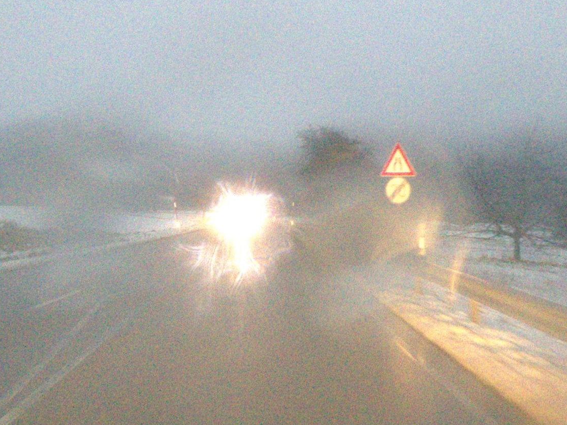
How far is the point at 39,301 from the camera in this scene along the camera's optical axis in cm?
1331

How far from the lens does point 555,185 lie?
1770 inches

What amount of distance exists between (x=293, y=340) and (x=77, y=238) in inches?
1444

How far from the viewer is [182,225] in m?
65.5

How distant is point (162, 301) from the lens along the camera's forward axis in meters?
13.0

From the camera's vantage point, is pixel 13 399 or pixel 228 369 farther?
pixel 228 369

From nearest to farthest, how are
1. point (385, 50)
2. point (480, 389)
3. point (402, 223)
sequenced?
point (480, 389) < point (402, 223) < point (385, 50)

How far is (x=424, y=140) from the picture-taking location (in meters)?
18.6

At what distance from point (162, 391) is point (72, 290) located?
8656 millimetres

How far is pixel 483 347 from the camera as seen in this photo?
332 inches

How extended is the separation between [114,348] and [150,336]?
80 cm

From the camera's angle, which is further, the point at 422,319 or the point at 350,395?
the point at 422,319

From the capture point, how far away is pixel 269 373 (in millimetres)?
7598

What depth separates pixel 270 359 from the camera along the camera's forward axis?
26.5 feet

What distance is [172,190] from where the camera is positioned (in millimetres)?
65321

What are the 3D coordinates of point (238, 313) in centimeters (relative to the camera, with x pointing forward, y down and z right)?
(1177, 137, -64)

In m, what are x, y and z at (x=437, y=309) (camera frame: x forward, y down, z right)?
(11.36, 1.27, 2.12)

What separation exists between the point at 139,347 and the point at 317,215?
33.9 feet

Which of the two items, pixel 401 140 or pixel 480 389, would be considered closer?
pixel 480 389

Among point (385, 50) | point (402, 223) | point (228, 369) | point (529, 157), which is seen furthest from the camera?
point (529, 157)

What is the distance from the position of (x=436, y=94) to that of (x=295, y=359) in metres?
11.4

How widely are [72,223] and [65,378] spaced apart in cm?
4029

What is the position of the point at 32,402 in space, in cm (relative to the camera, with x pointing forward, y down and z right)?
(649, 142, -197)
